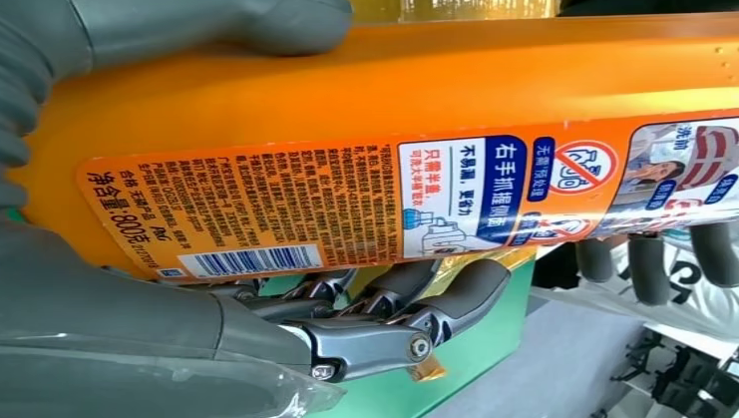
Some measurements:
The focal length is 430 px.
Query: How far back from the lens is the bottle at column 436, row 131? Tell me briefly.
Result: 0.096 m, roughly.
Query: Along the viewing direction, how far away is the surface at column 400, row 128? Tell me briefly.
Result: Approximately 0.095 m.
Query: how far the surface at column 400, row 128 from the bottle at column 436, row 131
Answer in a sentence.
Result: It's about 0.008 m.
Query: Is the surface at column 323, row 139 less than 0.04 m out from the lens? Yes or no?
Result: No.
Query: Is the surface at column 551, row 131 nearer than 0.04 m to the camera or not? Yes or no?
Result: No.
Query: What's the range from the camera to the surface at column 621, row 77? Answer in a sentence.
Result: That's 0.097 m.
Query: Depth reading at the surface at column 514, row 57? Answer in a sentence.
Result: The surface at column 514, row 57 sits about 0.095 m away.
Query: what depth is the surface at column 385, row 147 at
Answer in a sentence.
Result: It's 0.096 m away.
